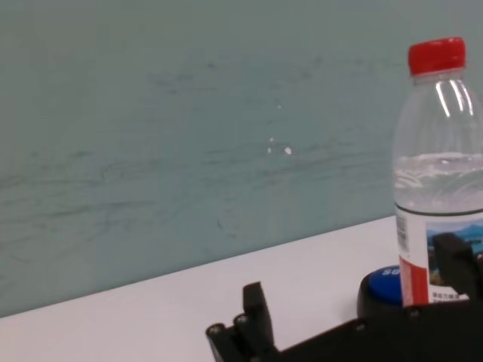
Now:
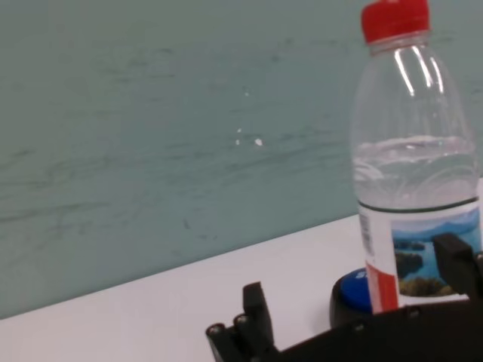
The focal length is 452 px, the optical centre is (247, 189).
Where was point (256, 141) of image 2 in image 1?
[286, 150]
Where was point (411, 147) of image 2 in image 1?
[446, 162]
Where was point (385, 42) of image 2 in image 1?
[427, 76]
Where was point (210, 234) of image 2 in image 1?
[240, 234]
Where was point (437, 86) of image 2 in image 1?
[468, 113]
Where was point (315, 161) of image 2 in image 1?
[338, 170]
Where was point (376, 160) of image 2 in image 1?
[416, 171]
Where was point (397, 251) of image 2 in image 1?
[430, 248]
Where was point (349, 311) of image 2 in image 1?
[377, 302]
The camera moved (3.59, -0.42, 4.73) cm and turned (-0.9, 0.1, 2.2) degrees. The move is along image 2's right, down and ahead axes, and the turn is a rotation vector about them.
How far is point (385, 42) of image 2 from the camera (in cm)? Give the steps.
In image 1: (427, 76)
Lens distortion: small
With the camera's turn undone = (427, 76) rotated by (0.9, -0.1, -2.2) degrees = (422, 62)
Disparity in x = 422 − 385 = 37 px
Pixels from centre = 422 − 247 = 175 px
Depth = (focal length × move right − pixels from centre × move ahead) ÷ disparity = (452 × 3.59 − 175 × 4.73) ÷ 37 = (1622.68 − 827.75) ÷ 37 = 794.93 ÷ 37 = 21.5 cm
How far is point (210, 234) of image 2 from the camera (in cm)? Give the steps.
In image 1: (240, 234)
Lens distortion: small
With the camera's turn undone = (240, 234) rotated by (0.9, -0.1, -2.2) degrees = (241, 227)
Disparity in x = 241 − 210 = 31 px
Pixels from centre = 241 − 247 = -6 px
Depth = (focal length × move right − pixels from centre × move ahead) ÷ disparity = (452 × 3.59 − (-6) × 4.73) ÷ 31 = (1622.68 − (-28.38)) ÷ 31 = 1651.06 ÷ 31 = 53.3 cm
